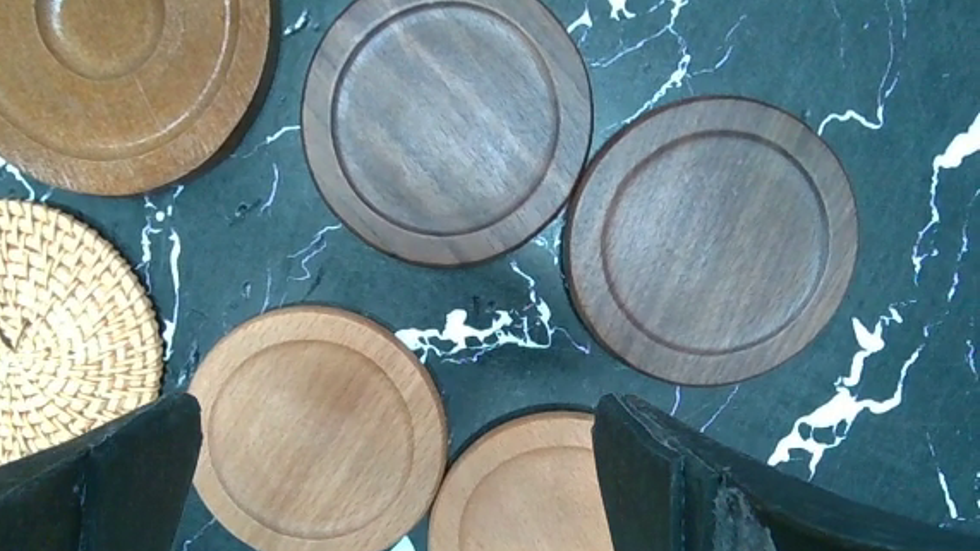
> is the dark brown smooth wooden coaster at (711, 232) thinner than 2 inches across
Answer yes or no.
No
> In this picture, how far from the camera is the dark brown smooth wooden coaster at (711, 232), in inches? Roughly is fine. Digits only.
8
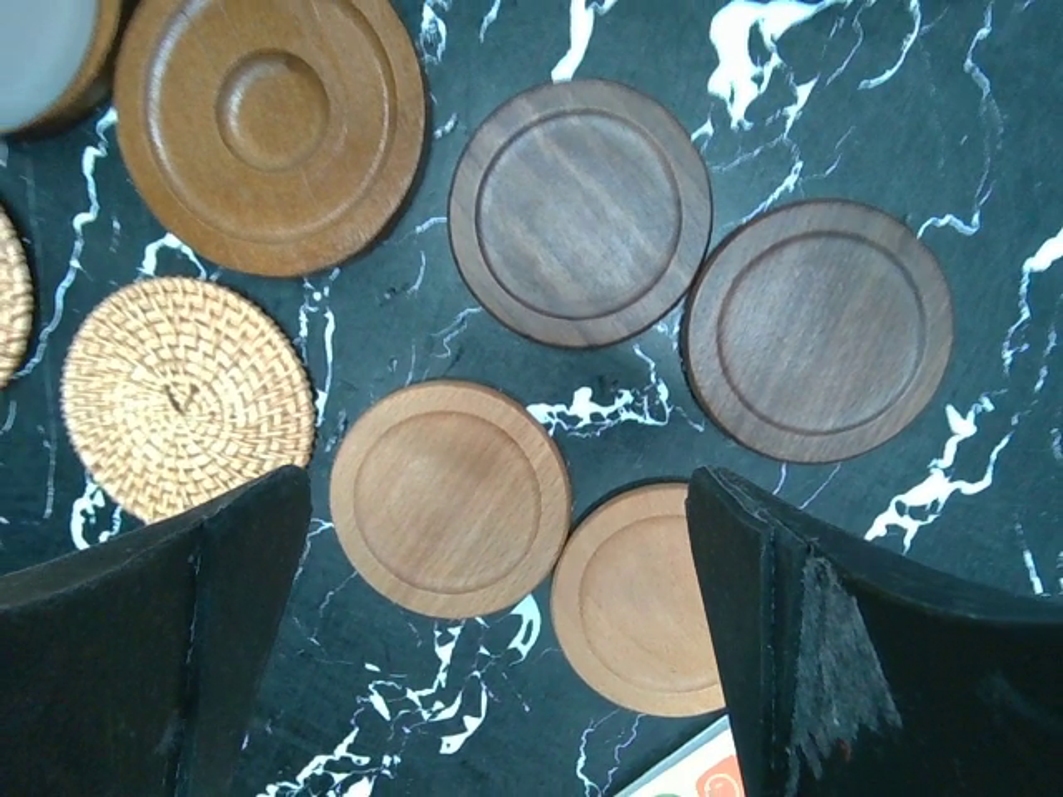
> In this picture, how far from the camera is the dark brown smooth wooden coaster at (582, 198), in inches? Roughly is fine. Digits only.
9
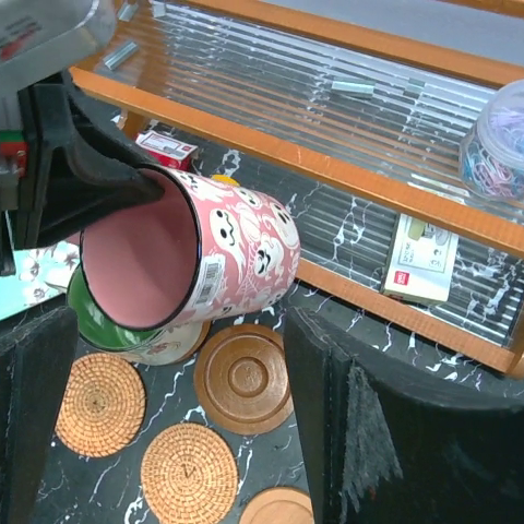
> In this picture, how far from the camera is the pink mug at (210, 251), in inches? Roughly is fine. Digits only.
8
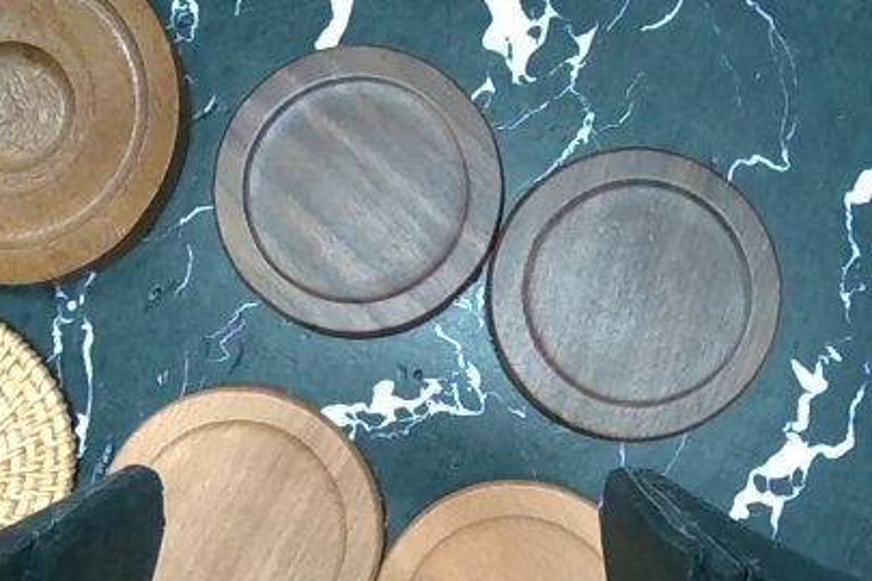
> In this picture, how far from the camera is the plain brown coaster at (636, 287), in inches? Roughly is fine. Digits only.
10
